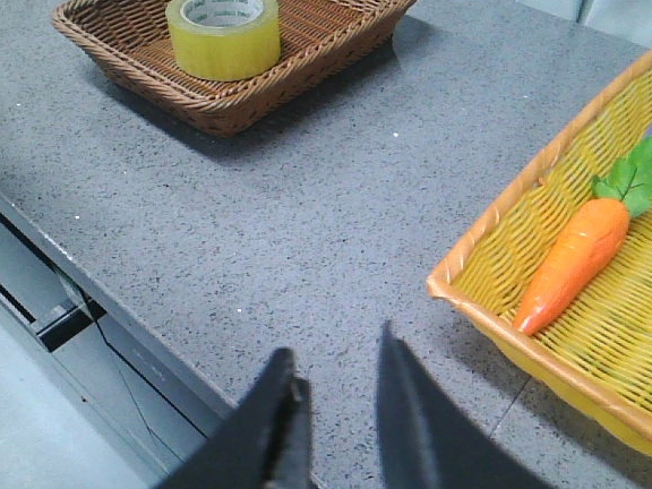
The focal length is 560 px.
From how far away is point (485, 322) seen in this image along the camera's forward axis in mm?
304

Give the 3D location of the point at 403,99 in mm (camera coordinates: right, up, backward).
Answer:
(79, 149, -567)

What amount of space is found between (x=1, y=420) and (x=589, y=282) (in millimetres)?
1233

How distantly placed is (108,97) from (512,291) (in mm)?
426

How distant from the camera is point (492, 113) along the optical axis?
21.84 inches

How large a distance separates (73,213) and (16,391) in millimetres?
990

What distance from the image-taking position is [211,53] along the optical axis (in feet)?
1.740

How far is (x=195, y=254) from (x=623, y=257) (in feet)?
1.049

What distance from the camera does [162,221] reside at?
0.445 meters

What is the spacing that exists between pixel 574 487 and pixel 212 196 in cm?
32.9

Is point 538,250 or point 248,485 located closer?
point 248,485

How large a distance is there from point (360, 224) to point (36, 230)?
25.4cm

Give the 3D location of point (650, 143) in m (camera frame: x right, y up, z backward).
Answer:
(0.239, 0.075, -0.410)

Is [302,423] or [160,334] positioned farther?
[160,334]

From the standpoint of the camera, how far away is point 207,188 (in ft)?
1.548

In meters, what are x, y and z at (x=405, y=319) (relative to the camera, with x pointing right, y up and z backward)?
(0.055, -0.052, -0.387)

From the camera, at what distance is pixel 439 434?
7.8 cm

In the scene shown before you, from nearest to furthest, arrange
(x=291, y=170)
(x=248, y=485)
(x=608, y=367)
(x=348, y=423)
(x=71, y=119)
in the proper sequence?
(x=248, y=485), (x=348, y=423), (x=608, y=367), (x=291, y=170), (x=71, y=119)

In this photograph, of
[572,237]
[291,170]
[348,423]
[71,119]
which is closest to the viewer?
[348,423]

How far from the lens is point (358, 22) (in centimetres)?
53.6

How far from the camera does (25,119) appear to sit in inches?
20.90

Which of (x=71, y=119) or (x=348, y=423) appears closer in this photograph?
(x=348, y=423)

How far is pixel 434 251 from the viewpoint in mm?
429
